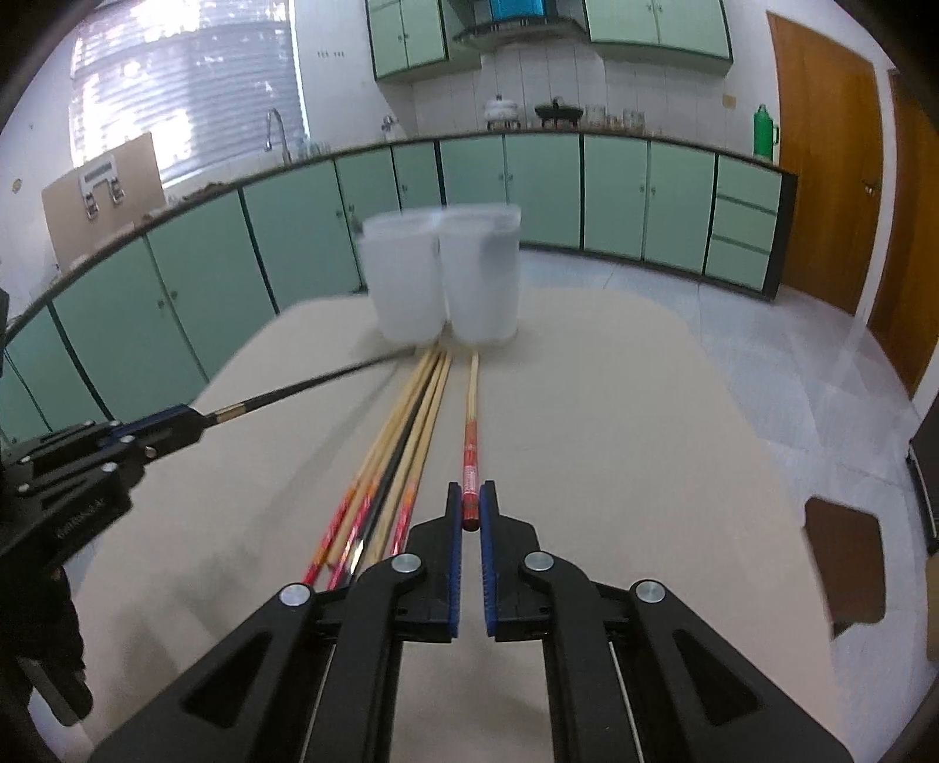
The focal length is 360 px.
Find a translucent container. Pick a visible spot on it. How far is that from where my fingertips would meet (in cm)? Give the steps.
Where the fingertips would meet: pixel (472, 498), depth ≈ 12.9 cm
Translucent container: pixel (477, 234), depth ≈ 26.9 cm
Forward = object depth − fingertip depth = 26.9 − 12.9 = 14.0 cm
Right of the fingertips ≈ 0.5 cm
Down from the fingertips ≈ -16.9 cm
Straight-line distance = √(forward² + right² + down²) = √(14.0² + 0.5² + (-16.9)²) = 22.0 cm
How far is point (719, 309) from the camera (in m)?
1.415
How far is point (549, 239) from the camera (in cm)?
200.2
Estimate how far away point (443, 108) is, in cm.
215.7
